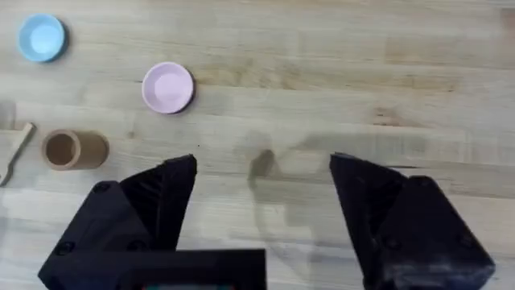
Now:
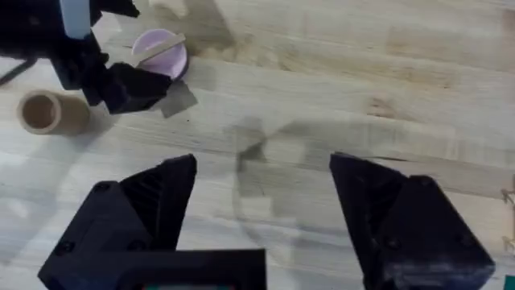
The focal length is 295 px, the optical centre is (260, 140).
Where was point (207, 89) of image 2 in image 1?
[215, 114]
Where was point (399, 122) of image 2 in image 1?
[406, 129]
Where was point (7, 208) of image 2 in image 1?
[36, 242]
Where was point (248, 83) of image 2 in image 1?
[253, 105]
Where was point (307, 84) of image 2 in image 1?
[311, 100]
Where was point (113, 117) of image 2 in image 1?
[128, 148]
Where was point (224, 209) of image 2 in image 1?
[239, 230]
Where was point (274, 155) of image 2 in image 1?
[284, 172]
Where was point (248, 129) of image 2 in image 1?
[257, 149]
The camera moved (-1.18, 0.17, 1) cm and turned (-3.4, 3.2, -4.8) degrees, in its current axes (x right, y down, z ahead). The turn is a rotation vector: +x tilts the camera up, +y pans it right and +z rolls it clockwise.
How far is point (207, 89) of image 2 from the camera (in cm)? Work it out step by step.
Same point in image 1: (215, 114)
Lens distortion: small
Corrected for the turn = (215, 114) rotated by (3.4, -3.2, 4.8) degrees = (201, 91)
Shift in x = 201 - 207 = -6 px, too small to triangulate
Estimated depth ~ 43.1 cm
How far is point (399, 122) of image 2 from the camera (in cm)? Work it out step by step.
Same point in image 1: (406, 129)
Lens distortion: small
Corrected for the turn = (406, 129) rotated by (3.4, -3.2, 4.8) degrees = (388, 123)
Shift in x = 388 - 399 = -11 px
Pixels from centre = 388 - 260 = 128 px
Depth = (focal length * move right - pixels from centre * move ahead) / shift = (295 * (-1.18) - 128 * 1) / (-11) = (-348.1 - 128) / (-11) = -476.1 / (-11) = 43.3 cm
